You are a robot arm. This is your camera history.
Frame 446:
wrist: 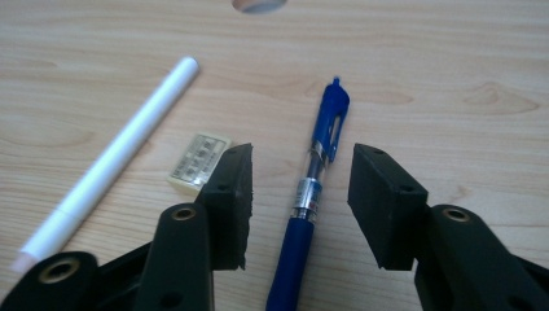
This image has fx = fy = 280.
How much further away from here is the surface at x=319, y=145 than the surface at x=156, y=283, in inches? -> Approx. 3.8 inches
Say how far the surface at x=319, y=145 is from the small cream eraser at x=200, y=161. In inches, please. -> Approx. 2.4 inches
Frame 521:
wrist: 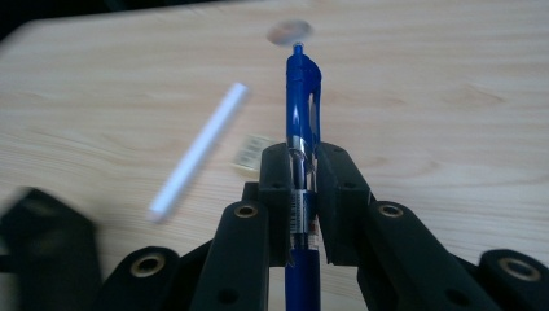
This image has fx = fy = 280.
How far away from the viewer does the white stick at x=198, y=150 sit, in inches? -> Approx. 9.2 inches
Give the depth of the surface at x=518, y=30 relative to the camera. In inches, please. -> Approx. 9.5 inches
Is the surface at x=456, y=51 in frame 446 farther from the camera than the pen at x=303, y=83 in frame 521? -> Yes
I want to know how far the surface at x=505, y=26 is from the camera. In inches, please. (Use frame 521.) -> Approx. 9.8 inches
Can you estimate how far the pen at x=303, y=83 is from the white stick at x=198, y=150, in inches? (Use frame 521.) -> Approx. 5.9 inches
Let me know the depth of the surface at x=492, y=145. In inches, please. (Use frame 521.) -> Approx. 7.4 inches
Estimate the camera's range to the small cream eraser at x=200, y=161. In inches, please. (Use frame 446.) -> Approx. 5.5 inches
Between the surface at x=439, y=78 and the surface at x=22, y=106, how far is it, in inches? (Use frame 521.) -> Approx. 19.3 inches
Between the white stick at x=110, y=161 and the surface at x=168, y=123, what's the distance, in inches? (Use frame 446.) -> Approx. 1.6 inches
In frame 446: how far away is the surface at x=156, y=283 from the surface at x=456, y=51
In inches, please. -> Approx. 8.7 inches
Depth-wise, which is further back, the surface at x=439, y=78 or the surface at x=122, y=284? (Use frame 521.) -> The surface at x=439, y=78
